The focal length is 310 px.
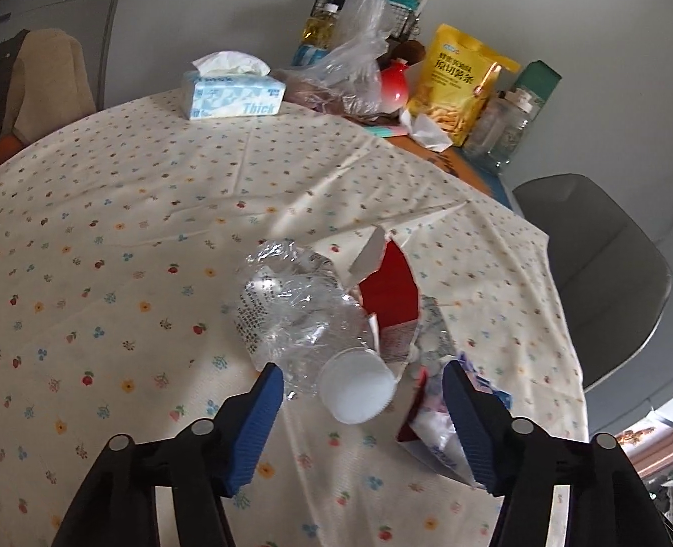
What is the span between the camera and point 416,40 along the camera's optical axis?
67.0cm

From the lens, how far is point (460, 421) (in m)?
0.084

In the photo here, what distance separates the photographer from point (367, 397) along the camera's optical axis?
0.393 feet

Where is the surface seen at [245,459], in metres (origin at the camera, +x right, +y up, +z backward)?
(-0.026, -0.050, -0.070)

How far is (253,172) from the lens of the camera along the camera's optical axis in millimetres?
284

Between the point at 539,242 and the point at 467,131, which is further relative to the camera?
the point at 467,131

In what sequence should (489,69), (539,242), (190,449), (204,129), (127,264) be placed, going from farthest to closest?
1. (489,69)
2. (539,242)
3. (204,129)
4. (127,264)
5. (190,449)

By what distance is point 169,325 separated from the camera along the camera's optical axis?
0.150 meters

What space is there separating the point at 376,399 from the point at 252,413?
2.34 inches

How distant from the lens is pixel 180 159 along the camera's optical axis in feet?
0.870

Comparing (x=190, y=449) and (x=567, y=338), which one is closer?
(x=190, y=449)

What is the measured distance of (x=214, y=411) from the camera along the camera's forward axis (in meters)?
0.125

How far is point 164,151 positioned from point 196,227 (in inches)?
5.57

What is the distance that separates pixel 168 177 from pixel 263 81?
225 millimetres

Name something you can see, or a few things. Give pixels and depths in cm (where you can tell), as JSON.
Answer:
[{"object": "crushed clear plastic bottle", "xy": [301, 313]}, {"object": "floral tablecloth", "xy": [111, 279], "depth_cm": 15.4}, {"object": "blue-and-white wrapper", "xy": [436, 428], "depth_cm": 12.7}, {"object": "torn red-and-white carton", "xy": [390, 294], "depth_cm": 16.2}]

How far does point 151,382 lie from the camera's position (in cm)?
12.5

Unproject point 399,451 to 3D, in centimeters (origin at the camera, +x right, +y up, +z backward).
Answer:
(3.2, -9.3, -13.9)

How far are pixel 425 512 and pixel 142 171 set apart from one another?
33.5 cm
